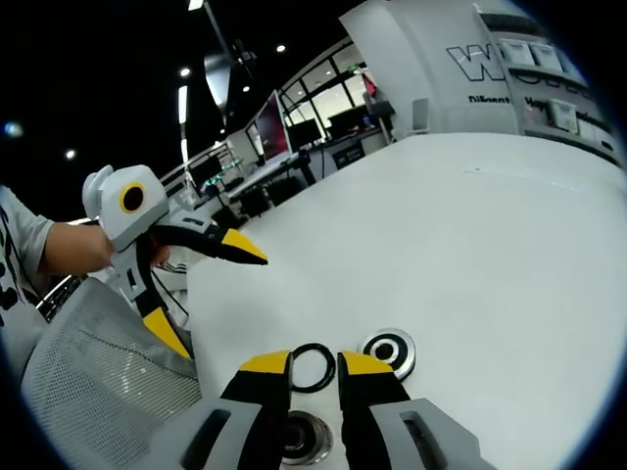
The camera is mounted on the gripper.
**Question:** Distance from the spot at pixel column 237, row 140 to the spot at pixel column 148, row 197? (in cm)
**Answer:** 523.9 centimetres

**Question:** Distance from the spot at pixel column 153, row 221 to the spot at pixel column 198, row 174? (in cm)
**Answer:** 339.5 centimetres

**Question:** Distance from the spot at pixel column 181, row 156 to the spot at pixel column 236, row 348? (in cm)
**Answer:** 510.6 centimetres

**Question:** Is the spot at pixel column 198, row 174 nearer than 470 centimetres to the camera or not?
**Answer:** yes

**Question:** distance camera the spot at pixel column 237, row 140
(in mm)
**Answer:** 4331 millimetres

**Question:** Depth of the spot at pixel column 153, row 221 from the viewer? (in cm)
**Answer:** 16.6 centimetres

